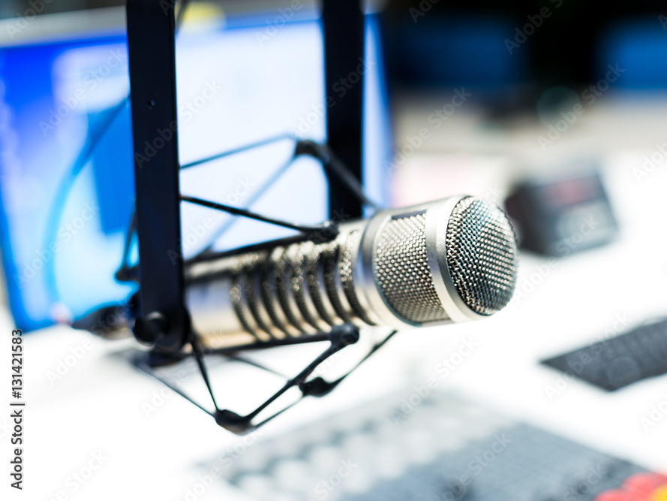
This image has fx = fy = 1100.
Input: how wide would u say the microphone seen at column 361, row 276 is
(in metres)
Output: 0.045 metres
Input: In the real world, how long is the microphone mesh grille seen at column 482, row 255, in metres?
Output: 0.049 metres
